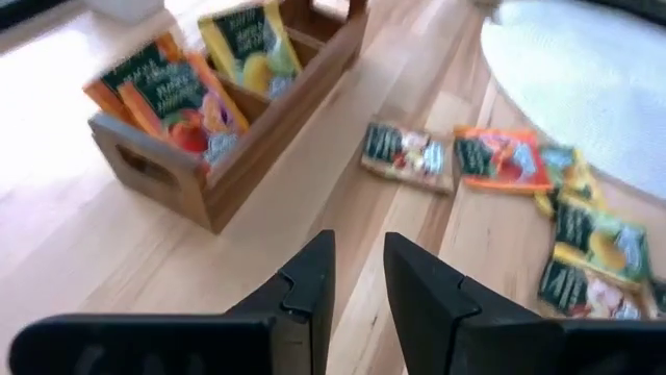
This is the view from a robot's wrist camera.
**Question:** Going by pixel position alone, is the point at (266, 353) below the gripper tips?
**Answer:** yes

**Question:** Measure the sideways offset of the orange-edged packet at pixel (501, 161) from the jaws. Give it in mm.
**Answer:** right: 133

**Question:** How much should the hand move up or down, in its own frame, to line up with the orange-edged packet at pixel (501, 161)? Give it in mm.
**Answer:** down: 21

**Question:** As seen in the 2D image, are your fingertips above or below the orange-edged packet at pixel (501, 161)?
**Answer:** below

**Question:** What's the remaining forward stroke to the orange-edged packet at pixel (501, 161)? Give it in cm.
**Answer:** 18.8

